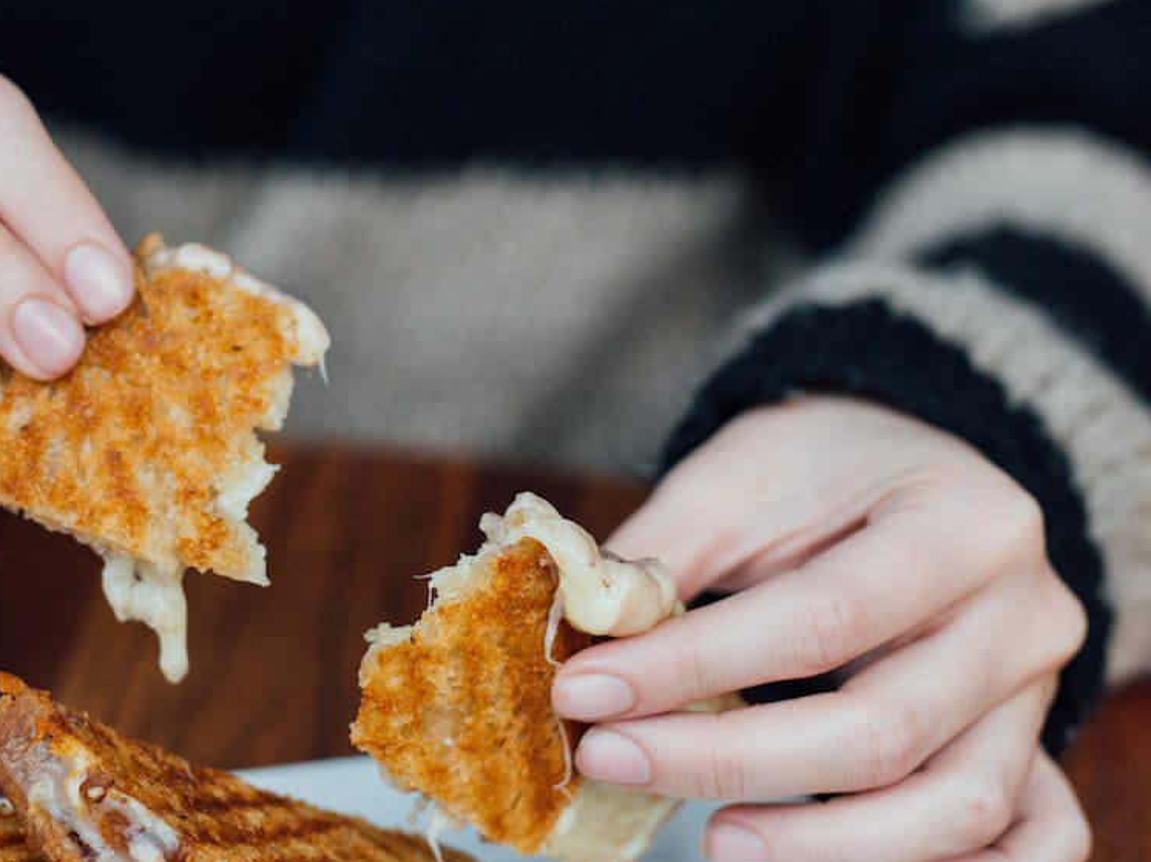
the knit sleeve cuff at [938, 401] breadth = 3.3 in
viewer distance to the knit sleeve cuff at [938, 401] = 23.4 in
